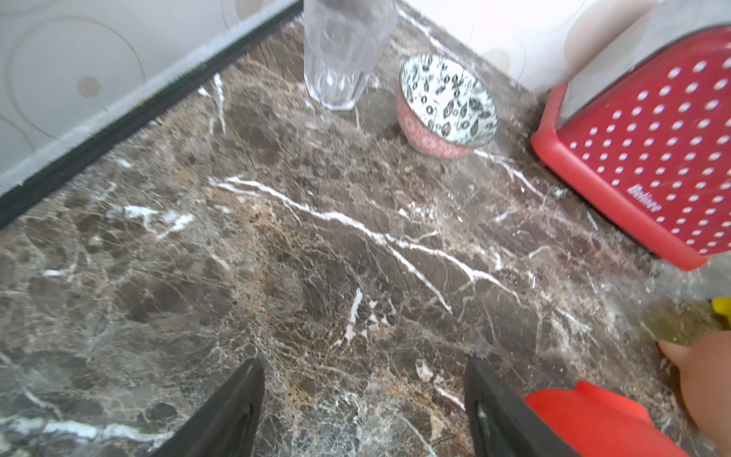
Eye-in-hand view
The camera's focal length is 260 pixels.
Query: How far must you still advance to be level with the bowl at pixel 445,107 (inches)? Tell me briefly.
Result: Something like 11 inches.
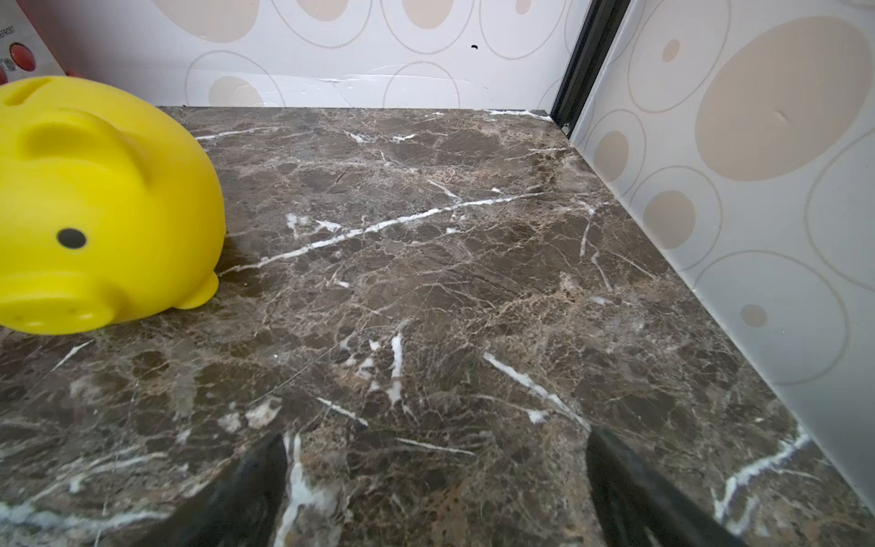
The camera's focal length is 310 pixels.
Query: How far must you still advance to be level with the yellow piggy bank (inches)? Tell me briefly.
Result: Something like 2 inches.
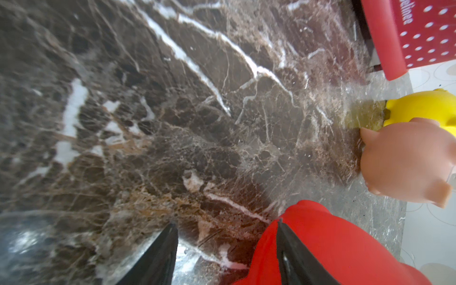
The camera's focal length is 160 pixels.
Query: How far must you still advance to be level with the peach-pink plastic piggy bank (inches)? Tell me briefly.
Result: Something like 5 inches.
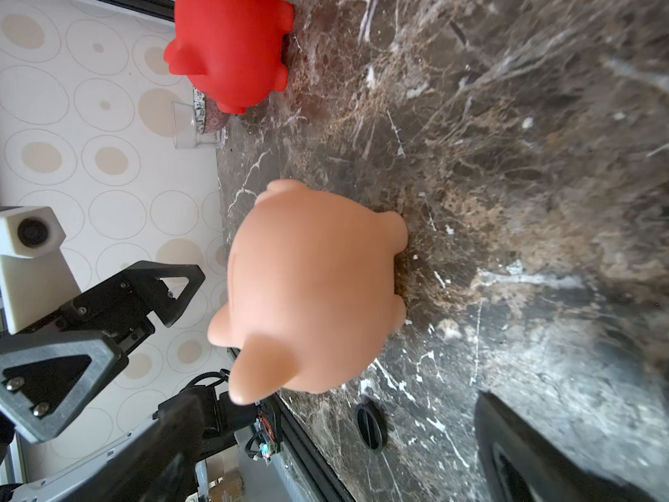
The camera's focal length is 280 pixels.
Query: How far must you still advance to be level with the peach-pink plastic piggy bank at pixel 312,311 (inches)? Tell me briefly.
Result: Something like 2 inches.
